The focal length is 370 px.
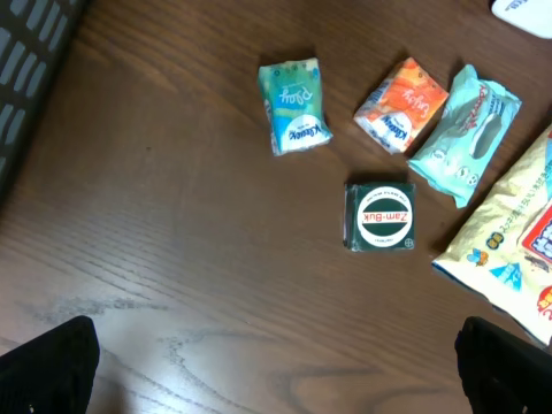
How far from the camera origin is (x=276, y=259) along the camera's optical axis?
35.2 cm

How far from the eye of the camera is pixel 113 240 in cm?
32.3

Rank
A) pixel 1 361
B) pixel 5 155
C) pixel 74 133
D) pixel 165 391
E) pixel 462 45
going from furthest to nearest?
pixel 462 45 > pixel 165 391 > pixel 74 133 > pixel 5 155 > pixel 1 361

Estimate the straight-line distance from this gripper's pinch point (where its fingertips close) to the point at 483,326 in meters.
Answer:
0.050

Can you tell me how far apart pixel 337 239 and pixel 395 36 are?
20.5 centimetres

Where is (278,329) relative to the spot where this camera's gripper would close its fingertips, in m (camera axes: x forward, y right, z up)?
(0.262, 0.004, -0.083)

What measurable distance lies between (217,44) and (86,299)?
0.251 m

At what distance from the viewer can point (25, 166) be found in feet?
1.003

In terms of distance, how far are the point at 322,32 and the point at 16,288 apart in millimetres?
350

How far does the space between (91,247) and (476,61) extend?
41.2 cm

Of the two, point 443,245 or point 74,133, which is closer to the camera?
point 74,133

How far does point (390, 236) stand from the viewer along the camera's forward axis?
13.59 inches

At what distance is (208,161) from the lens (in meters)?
0.334

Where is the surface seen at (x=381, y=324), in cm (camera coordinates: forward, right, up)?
(37.8, 10.6, -11.9)

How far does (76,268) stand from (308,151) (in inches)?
9.06

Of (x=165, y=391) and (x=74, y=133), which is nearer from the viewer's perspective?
(x=74, y=133)

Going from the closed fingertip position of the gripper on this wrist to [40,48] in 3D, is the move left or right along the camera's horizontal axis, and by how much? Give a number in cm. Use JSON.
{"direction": "left", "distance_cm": 15.3}

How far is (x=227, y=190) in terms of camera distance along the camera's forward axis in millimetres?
339

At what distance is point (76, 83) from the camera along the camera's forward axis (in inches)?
12.17

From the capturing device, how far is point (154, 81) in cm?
32.1

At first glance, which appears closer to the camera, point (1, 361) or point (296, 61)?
point (1, 361)

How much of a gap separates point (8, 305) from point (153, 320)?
11.9 cm

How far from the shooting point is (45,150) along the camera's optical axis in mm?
308

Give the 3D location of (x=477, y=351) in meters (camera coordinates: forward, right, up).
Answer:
(0.083, 0.045, -0.032)

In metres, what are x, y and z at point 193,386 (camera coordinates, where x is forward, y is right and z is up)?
(0.344, -0.077, -0.167)

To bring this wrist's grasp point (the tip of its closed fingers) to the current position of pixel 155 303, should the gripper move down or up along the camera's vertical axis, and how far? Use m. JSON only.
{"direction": "down", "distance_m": 0.052}

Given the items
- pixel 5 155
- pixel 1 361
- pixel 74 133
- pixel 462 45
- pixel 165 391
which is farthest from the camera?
pixel 462 45
